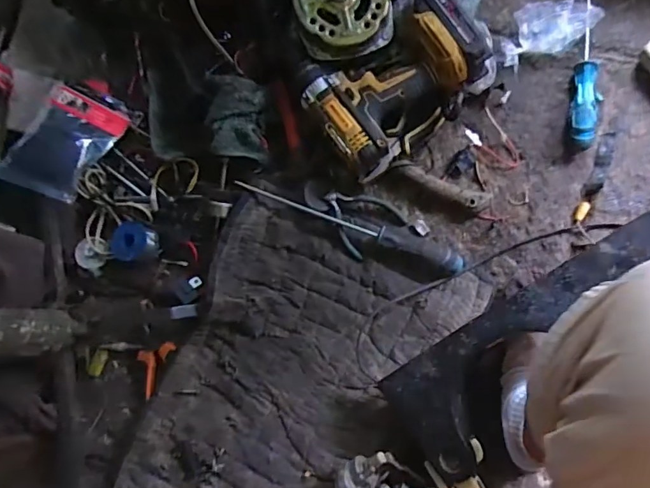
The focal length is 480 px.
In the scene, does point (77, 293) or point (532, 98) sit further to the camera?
point (77, 293)

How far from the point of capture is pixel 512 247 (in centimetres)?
59.9

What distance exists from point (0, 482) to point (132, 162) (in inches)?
17.18

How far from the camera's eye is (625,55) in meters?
0.596

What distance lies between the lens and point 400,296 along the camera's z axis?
608mm

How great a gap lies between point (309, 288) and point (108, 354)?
0.309 metres

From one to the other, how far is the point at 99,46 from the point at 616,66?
0.723 meters

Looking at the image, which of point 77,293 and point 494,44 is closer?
point 494,44

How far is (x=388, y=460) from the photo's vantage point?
0.534 m

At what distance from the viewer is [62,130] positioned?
735 millimetres

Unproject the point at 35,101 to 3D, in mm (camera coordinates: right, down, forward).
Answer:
(-394, -193, 752)

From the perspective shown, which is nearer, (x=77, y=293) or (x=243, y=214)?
(x=243, y=214)

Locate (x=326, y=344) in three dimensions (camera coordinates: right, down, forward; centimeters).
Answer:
(0.5, 13.3, 62.7)

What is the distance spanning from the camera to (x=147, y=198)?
714mm

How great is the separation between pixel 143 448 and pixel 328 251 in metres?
0.358

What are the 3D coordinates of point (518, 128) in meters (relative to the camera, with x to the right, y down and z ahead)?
(0.260, -0.153, 0.619)

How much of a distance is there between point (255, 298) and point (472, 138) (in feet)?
1.185

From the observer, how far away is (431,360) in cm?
50.3

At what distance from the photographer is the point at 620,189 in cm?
57.4

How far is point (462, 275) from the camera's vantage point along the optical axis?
60.1 centimetres

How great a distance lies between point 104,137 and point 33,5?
206 millimetres
